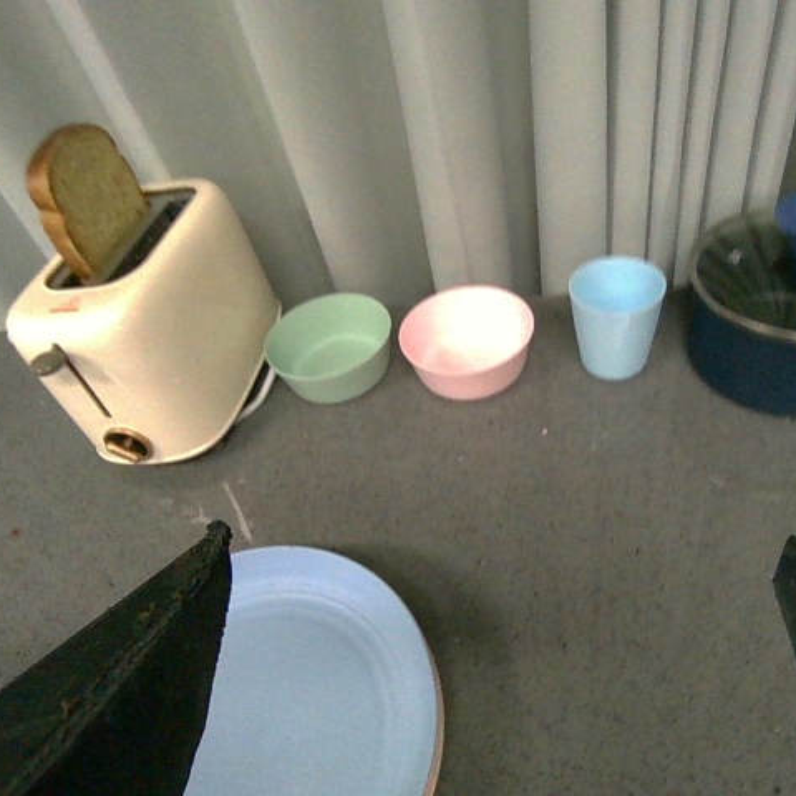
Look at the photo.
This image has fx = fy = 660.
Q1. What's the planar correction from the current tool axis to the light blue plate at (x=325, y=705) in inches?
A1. 3.0 inches left, 11.0 inches down

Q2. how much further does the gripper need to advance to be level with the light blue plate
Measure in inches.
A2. around 6.8 inches

